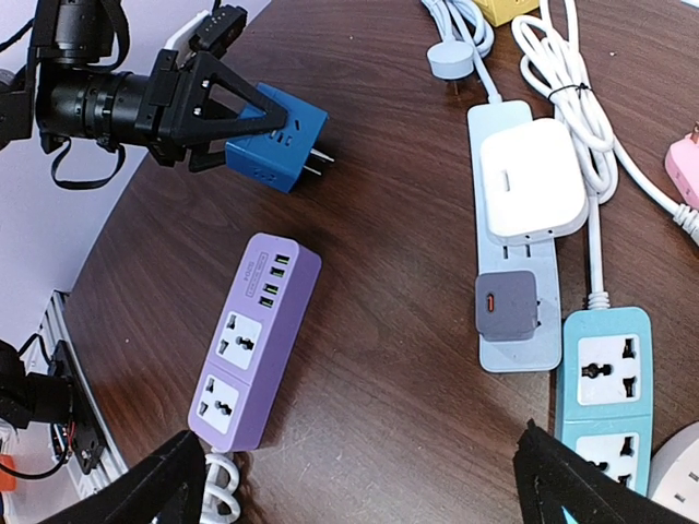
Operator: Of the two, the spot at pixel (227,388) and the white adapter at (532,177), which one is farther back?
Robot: spot at pixel (227,388)
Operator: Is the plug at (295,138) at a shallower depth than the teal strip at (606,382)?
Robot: No
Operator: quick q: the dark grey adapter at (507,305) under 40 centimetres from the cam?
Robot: Yes
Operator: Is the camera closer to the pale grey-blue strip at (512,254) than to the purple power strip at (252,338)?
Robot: Yes
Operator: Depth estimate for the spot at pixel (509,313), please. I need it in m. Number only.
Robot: 0.151
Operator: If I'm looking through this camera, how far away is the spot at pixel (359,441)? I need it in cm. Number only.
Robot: 21.8
